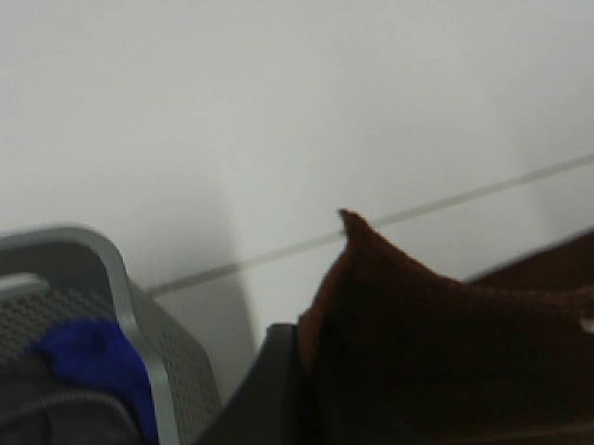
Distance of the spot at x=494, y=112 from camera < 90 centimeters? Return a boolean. True
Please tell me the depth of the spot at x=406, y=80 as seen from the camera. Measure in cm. About 57.0 centimeters.
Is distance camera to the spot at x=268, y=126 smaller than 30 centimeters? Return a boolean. False
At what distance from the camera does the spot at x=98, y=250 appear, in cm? About 30.2 centimeters.
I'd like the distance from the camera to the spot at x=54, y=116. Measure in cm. About 63.6 centimeters.
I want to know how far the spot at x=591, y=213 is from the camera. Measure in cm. About 47.5 centimeters.
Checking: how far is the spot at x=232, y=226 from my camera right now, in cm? About 53.2 centimeters.
